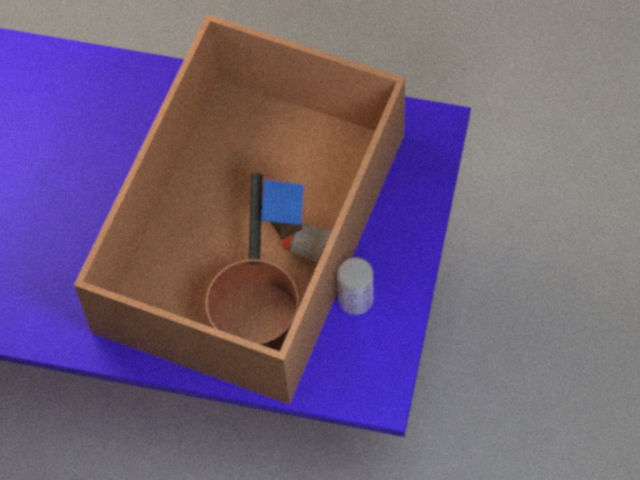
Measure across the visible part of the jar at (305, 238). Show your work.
Actual size ≈ 6.0 cm
Edge pixels: (300, 255), (311, 225)
Size in pixels = √((311 − 300)² + (255 − 225)²) = 32 px
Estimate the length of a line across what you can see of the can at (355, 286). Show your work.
Actual size ≈ 6.4 cm
Edge pixels: (337, 286), (372, 286)
Size in pixels = 372 − 337 = 35 px
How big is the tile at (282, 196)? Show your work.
Actual size ≈ 7.5 cm
Edge pixels: (281, 222), (283, 182)
Size in pixels = √((283 − 281)² + (222 − 182)²) = 40 px
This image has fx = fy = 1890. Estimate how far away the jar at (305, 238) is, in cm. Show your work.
Depth = focal length × actual size ÷ size in pixels = 1890 × 6.0 ÷ 32 = 354.4 cm
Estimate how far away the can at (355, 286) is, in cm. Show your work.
Depth = focal length × actual size ÷ size in pixels = 1890 × 6.4 ÷ 35 = 345.6 cm
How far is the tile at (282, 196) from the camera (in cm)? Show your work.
Depth = focal length × actual size ÷ size in pixels = 1890 × 7.5 ÷ 40 = 354.4 cm
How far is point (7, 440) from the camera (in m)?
4.11
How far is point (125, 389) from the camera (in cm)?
415.2
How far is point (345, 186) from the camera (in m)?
3.64
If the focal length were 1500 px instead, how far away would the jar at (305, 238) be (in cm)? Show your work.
Depth = focal length × actual size ÷ size in pixels = 1500 × 6.0 ÷ 32 = 281.2 cm
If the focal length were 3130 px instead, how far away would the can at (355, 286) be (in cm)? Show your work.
Depth = focal length × actual size ÷ size in pixels = 3130 × 6.4 ÷ 35 = 572.3 cm
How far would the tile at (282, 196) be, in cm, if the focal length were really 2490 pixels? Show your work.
Depth = focal length × actual size ÷ size in pixels = 2490 × 7.5 ÷ 40 = 466.9 cm
